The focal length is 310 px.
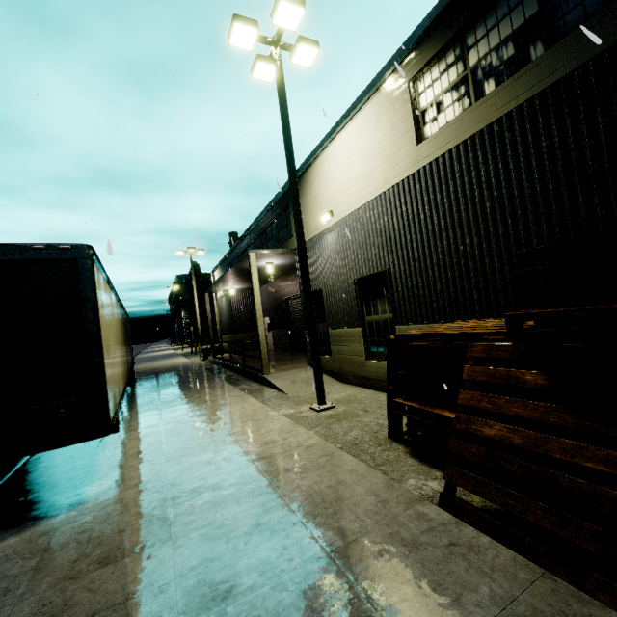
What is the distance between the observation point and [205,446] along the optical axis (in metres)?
5.79

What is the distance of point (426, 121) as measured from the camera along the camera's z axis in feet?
22.3

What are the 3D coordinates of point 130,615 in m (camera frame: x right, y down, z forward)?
(-1.40, 2.41, 2.42)

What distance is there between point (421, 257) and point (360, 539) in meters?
5.77

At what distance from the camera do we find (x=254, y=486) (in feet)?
13.5

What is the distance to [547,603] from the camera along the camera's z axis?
2.10 meters

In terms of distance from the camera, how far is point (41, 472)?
18.2ft

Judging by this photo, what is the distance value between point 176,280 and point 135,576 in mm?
75199

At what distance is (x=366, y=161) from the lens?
8461 millimetres

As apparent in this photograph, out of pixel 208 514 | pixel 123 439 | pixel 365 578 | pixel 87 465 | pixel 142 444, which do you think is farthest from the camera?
pixel 123 439

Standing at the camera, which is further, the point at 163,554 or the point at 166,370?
the point at 166,370

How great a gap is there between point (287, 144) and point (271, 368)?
8.97 metres

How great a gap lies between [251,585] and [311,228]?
34.4ft

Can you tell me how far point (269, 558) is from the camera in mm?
2820

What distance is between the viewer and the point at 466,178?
5.96 meters

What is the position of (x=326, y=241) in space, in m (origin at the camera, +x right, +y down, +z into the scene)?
(0.62, -2.33, 10.75)

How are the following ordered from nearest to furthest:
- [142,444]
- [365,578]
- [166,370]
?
1. [365,578]
2. [142,444]
3. [166,370]

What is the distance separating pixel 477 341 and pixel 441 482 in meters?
2.01

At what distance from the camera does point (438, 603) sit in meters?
2.19

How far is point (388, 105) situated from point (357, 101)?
1.22m

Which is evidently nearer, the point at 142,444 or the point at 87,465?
the point at 87,465

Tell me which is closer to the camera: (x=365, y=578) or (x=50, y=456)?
(x=365, y=578)

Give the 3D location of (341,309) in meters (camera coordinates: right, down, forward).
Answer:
(1.11, 0.05, 10.31)
